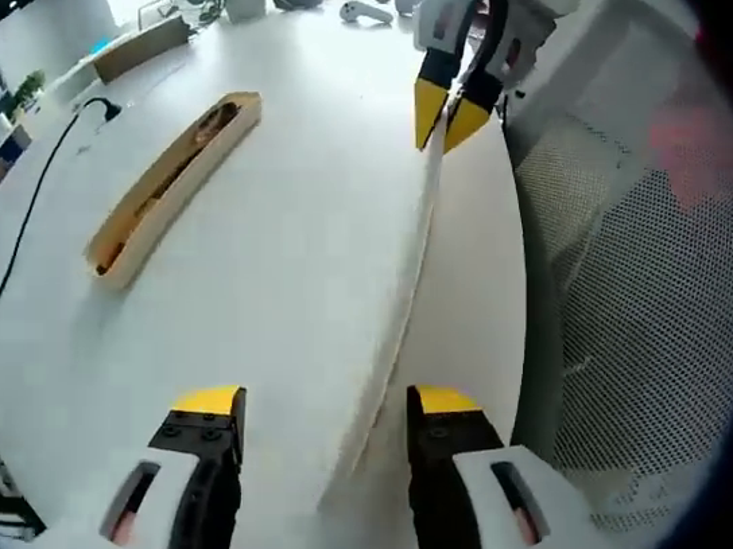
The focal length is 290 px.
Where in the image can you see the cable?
(15, 256)

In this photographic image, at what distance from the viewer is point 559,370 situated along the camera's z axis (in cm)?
19.1

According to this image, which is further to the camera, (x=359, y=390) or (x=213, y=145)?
(x=213, y=145)

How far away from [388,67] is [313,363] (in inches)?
15.12

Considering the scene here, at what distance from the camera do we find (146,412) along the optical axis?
0.122 meters

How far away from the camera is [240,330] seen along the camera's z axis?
15.4 cm

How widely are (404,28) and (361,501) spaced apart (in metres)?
0.746

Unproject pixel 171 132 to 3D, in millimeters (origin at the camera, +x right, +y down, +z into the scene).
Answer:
(-226, -166, 246)

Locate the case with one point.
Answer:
(173, 185)

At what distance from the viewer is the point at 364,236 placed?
18.9 cm

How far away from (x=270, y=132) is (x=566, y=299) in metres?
0.320

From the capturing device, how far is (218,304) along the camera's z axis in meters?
0.160

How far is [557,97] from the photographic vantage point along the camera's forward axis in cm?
21.3

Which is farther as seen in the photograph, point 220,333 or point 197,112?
point 197,112

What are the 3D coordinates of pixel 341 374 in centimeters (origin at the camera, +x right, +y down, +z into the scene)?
(-1.3, 5.4, 14.8)

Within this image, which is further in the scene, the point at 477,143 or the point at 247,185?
the point at 477,143

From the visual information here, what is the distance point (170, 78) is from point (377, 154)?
0.461m

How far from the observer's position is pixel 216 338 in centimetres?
15.0

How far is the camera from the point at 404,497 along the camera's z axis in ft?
0.384

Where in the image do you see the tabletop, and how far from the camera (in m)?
(252,281), 0.169 m
